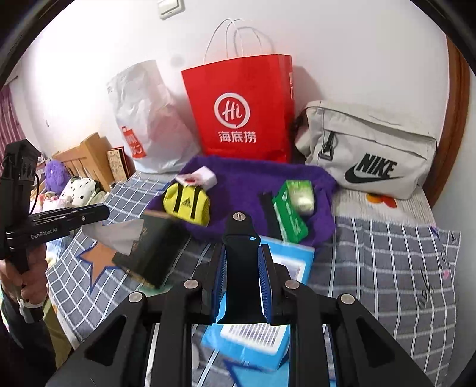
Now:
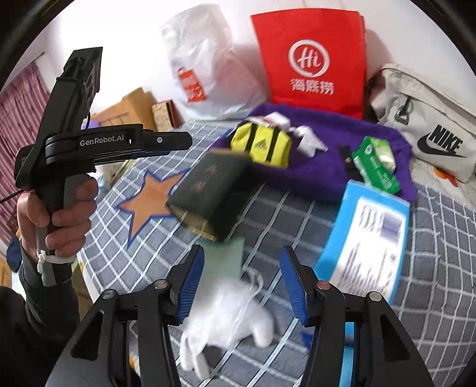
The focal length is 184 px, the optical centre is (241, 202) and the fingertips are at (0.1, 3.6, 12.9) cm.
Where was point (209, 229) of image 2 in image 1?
[147, 280]
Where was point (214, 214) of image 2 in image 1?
[145, 270]
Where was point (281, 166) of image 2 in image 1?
[202, 223]
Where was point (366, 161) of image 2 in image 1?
[282, 207]
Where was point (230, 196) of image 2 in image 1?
[161, 251]
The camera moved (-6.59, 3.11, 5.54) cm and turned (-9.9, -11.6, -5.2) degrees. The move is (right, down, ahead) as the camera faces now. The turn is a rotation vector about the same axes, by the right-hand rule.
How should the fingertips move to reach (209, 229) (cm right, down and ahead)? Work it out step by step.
Match in image 1: (147, 280)
Lens distortion: too large to triangulate
Depth ≈ 22.0 cm
Right of the camera = (x - centre x) * depth / focal length = (209 - 241) * 22.0 / 184 = -3.8 cm
Down from the camera = (y - centre y) * depth / focal length = (229 - 202) * 22.0 / 184 = 3.2 cm
From the fingertips = (right, down, depth) - fingertips = (-3.8, 3.2, 22.0) - (0.1, 3.6, 12.9) = (-3.9, -0.4, 9.1) cm
Between the fingers? no
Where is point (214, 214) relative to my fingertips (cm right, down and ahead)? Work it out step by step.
Match in image 1: (145, 270)
Lens distortion: too large to triangulate
Depth ≈ 21.0 cm
Right of the camera = (x - centre x) * depth / focal length = (214 - 241) * 21.0 / 184 = -3.1 cm
Down from the camera = (y - centre y) * depth / focal length = (214 - 202) * 21.0 / 184 = 1.4 cm
From the fingertips = (right, down, depth) - fingertips = (-3.1, 1.4, 21.0) - (0.1, 3.6, 12.9) = (-3.2, -2.2, 8.1) cm
Between the fingers? no
